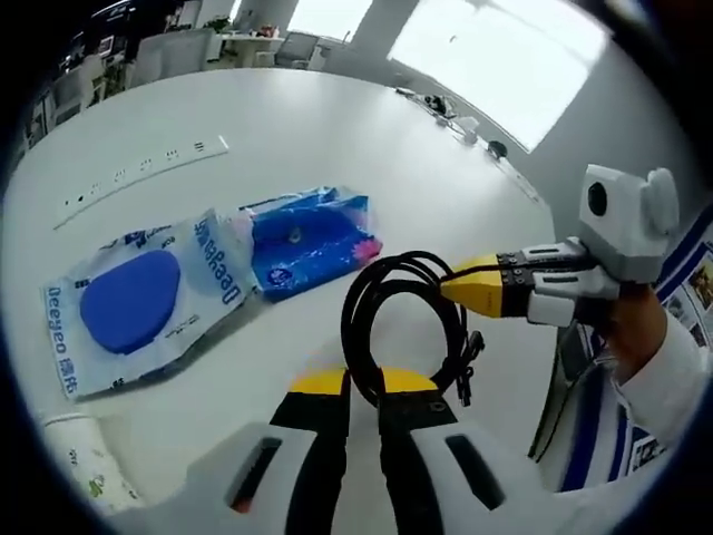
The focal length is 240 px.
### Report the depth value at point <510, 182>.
The depth is 85.0 cm.

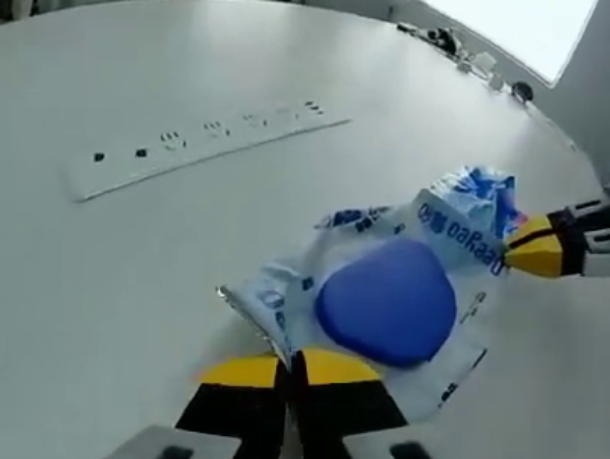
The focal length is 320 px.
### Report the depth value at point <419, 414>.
The depth is 13.2 cm.

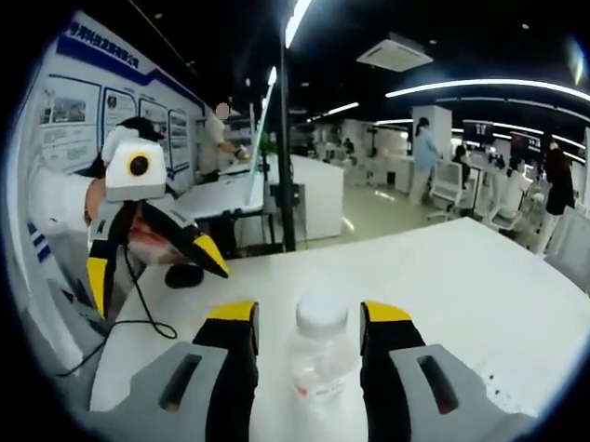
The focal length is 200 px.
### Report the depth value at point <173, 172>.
The depth is 295.4 cm.

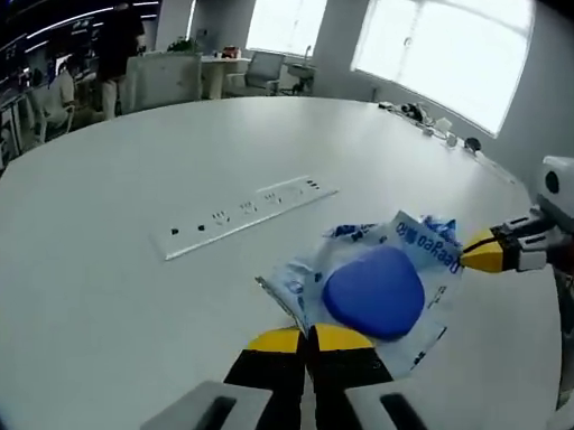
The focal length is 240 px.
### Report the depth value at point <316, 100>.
The depth is 97.9 cm.

